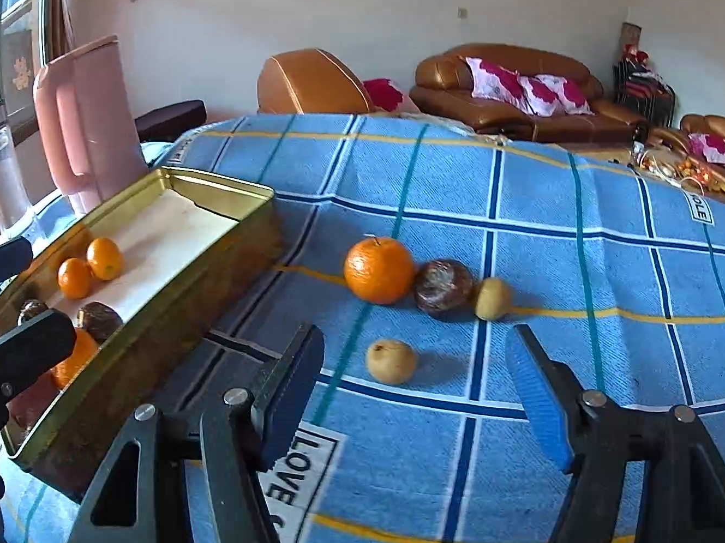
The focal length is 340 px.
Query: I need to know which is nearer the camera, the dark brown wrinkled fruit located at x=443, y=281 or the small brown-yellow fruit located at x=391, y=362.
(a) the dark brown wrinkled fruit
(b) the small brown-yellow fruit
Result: (b) the small brown-yellow fruit
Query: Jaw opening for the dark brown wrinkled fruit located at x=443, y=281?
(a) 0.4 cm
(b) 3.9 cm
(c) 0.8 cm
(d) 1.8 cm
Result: (b) 3.9 cm
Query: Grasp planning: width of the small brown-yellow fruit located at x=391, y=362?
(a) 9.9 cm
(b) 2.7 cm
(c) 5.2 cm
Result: (b) 2.7 cm
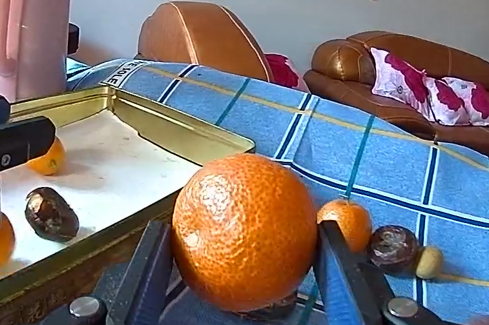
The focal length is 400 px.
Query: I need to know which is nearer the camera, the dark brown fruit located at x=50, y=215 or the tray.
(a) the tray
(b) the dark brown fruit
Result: (b) the dark brown fruit
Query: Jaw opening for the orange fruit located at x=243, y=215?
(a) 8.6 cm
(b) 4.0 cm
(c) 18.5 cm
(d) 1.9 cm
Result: (b) 4.0 cm
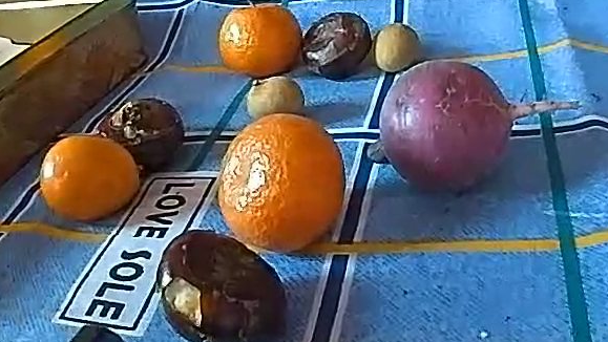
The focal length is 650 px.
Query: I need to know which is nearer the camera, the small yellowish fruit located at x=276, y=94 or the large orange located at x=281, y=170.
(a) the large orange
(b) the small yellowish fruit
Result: (a) the large orange
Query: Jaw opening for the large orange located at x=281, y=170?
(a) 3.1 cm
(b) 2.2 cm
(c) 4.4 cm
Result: (c) 4.4 cm
